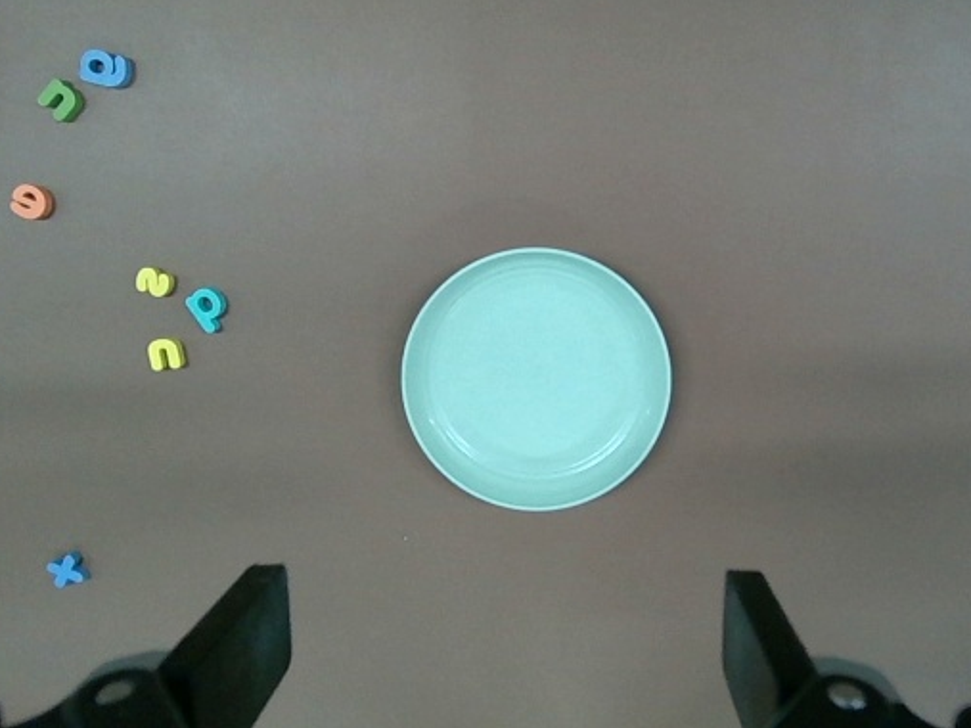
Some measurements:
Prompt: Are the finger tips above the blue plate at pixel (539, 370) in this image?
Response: No

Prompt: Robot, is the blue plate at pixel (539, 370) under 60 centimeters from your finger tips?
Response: Yes

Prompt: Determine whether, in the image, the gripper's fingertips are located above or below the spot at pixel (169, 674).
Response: Above

